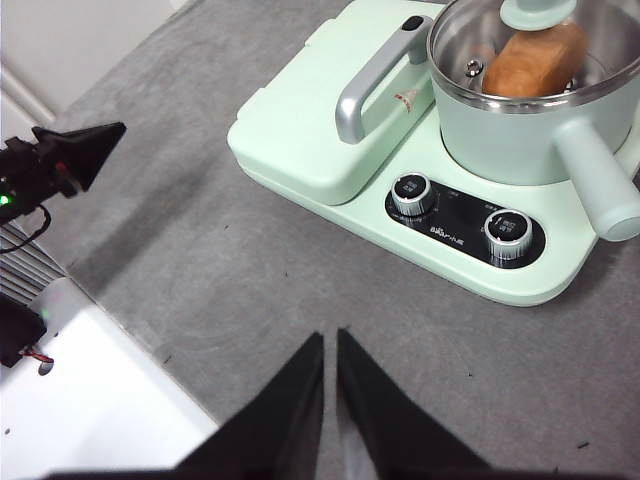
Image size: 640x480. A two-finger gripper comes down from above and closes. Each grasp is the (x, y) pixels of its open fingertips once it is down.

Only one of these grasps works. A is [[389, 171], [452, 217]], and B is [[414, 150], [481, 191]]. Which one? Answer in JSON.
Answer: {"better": "A", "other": "misses"}

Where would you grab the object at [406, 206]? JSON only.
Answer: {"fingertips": [[381, 179], [450, 216]]}

